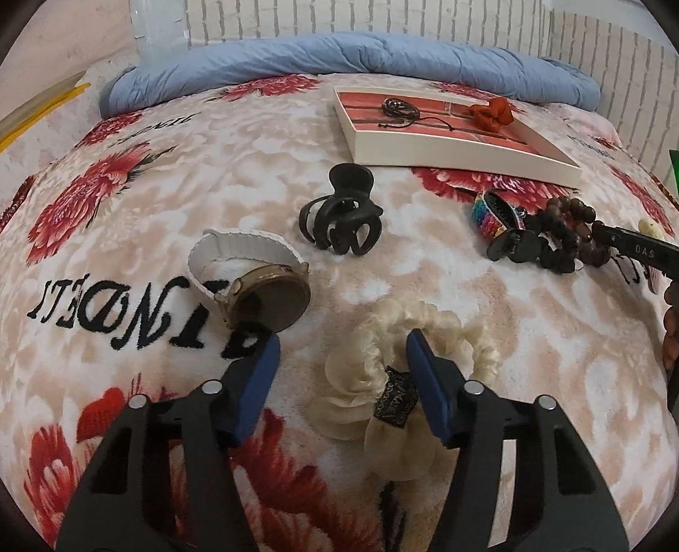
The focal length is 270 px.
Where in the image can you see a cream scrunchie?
[398, 362]

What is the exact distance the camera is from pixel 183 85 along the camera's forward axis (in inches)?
22.25

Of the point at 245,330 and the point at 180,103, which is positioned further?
the point at 180,103

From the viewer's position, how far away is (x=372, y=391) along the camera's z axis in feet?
0.318

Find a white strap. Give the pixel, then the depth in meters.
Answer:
[244, 246], 0.159 meters

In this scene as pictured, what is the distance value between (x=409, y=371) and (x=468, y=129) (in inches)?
15.44

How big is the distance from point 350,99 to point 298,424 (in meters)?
0.446

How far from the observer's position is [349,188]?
162 mm

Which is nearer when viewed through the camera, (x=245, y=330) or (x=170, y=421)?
(x=170, y=421)

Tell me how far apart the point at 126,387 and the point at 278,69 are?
0.828m

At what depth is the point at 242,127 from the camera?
31.7cm

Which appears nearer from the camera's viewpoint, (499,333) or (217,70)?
(499,333)

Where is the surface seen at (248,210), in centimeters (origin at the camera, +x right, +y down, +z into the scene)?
(-7.0, -5.0, 19.3)

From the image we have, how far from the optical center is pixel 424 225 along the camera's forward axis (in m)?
0.187

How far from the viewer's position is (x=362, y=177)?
0.156 meters

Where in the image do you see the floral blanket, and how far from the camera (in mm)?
[126, 189], 227 mm

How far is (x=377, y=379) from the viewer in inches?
3.89

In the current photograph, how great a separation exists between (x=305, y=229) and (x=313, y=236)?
0.010m

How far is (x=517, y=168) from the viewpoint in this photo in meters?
0.237

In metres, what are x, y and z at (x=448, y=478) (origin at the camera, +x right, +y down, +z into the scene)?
(0.046, 0.087, 0.083)
